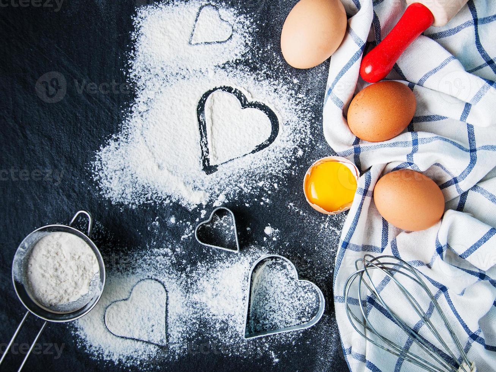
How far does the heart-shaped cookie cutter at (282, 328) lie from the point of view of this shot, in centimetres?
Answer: Approximately 36.4 centimetres.
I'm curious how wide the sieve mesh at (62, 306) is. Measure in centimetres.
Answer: Roughly 6.5 centimetres.
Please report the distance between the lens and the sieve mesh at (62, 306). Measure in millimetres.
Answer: 341 millimetres, roughly.
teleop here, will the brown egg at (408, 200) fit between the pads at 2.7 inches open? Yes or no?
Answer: Yes
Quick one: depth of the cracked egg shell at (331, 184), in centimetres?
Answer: 35.9 centimetres.
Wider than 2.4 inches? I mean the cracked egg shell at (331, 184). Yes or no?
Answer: No
